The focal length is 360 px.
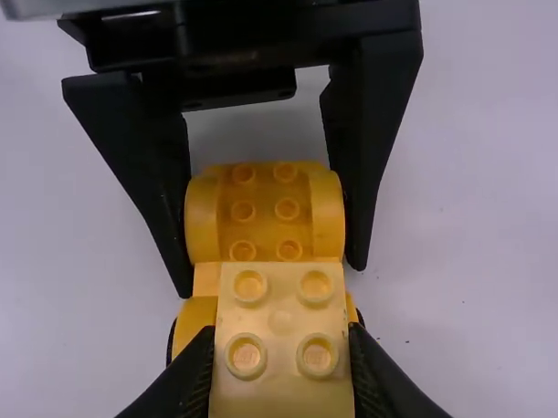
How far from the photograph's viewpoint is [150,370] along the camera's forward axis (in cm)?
12.8

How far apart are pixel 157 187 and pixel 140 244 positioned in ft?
0.17

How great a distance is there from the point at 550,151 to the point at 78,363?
0.758ft

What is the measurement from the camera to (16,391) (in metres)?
0.12

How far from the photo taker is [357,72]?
0.10 m

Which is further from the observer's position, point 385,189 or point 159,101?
point 385,189

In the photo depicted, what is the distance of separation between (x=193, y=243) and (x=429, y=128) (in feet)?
0.45

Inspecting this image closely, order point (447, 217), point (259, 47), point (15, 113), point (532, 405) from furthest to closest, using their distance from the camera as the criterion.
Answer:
point (15, 113) → point (447, 217) → point (532, 405) → point (259, 47)

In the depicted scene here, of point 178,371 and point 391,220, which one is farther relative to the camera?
point 391,220

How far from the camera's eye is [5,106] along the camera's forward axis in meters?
0.19

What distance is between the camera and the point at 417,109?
19.1 centimetres

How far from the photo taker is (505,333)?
0.14 m

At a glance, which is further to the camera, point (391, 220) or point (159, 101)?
point (391, 220)

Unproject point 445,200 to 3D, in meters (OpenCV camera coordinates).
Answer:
(0.076, -0.004, 0.164)

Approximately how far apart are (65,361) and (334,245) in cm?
10.7

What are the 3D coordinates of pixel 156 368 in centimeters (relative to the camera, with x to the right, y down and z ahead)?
(-4.4, 5.8, 12.8)

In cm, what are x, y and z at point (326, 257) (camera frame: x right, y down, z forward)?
(1.6, 1.7, 12.2)

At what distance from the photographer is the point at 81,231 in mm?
155

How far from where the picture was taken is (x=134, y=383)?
4.95 inches

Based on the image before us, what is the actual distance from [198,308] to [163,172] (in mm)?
44

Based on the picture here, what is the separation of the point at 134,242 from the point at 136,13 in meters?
0.09

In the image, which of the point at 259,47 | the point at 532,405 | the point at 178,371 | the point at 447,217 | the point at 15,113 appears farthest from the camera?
the point at 15,113

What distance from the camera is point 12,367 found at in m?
0.13
